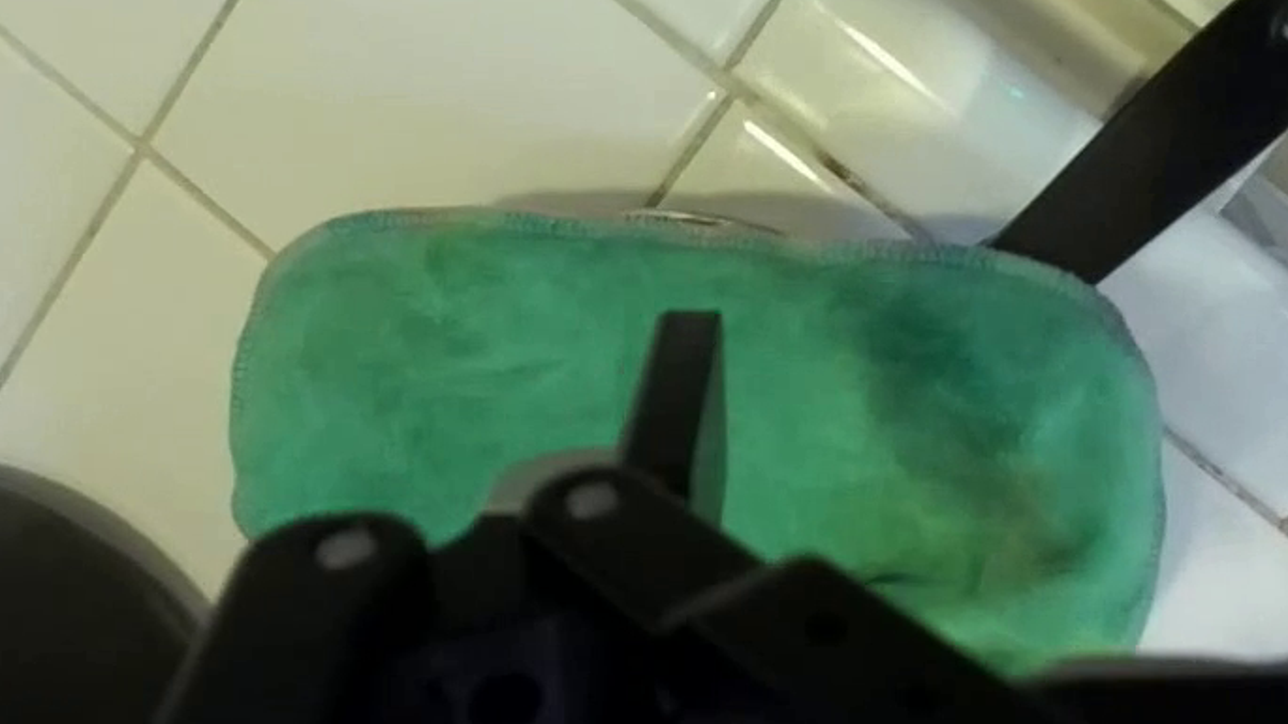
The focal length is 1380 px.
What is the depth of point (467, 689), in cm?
11.1
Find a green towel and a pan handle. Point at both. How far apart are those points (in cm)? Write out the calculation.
Green towel: at (939, 382), depth ≈ 24.9 cm
Pan handle: at (1273, 53), depth ≈ 23.9 cm
Gap across the image ≈ 8.2 cm
Depth gap = 24.9 - 23.9 = 1.0 cm
Straight-line distance = sqrt(gap across the image^2 + depth gap^2) = sqrt(8.2^2 + 1.0^2) = 8.3 cm
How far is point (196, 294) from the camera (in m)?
0.349
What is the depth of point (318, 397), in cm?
25.6
